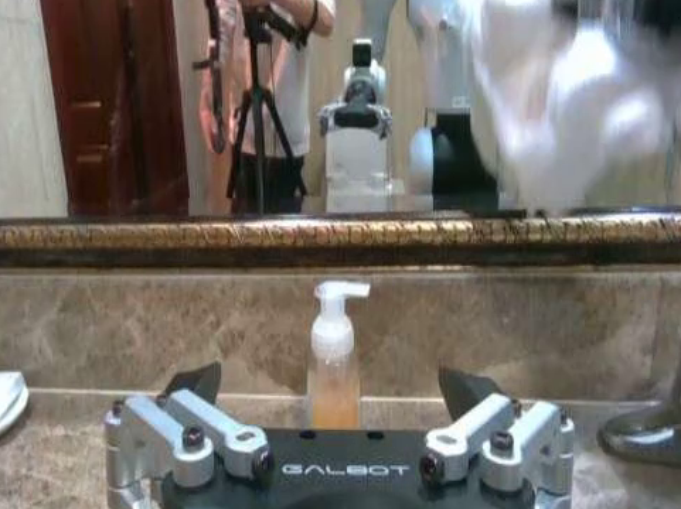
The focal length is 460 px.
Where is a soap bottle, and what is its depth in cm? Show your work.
Position in the image: (334, 358)
Edges: (310, 352), (355, 356)
Size in the image = sqrt((355 - 310)^2 + (356 - 352)^2) = 45 px
Physical size ≈ 4.4 cm
Depth = focal length * physical size / size in the image = 460 * 4.4 / 45 = 45.0 cm
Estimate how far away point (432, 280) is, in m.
0.528
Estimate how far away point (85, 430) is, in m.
0.533
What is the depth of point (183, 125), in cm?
187.4
